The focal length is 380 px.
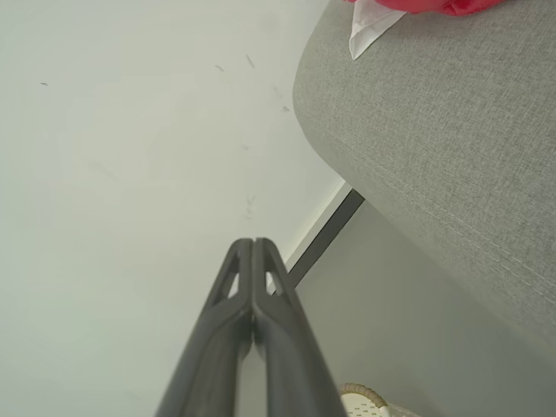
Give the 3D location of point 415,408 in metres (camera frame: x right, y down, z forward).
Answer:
(0.198, 0.287, 0.510)

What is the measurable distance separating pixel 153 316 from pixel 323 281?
0.37 metres

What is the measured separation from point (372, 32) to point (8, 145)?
0.54 meters

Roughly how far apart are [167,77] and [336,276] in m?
0.48

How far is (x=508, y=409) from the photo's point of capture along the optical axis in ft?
1.36

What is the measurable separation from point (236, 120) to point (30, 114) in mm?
306

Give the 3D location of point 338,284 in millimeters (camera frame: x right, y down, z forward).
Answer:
(119, 154, 734)

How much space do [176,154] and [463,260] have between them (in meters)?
0.50

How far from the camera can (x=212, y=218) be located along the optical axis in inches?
27.24

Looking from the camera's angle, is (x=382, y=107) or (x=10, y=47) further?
(x=10, y=47)

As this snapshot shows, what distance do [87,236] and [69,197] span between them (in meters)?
0.08

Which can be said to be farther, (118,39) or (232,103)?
(232,103)

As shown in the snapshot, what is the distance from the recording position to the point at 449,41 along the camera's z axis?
0.24 m

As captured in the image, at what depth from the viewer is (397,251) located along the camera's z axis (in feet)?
2.13

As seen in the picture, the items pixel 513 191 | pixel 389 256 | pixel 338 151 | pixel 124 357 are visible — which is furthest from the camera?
pixel 124 357

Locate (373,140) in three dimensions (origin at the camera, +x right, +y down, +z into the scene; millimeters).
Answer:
(73, -52, 292)

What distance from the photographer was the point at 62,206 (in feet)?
2.00

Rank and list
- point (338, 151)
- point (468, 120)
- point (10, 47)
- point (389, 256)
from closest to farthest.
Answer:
1. point (468, 120)
2. point (338, 151)
3. point (10, 47)
4. point (389, 256)

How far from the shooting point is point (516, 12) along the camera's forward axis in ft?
0.65

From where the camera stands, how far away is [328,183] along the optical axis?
0.72m

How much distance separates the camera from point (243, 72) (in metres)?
0.59

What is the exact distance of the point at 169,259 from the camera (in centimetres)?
71.1
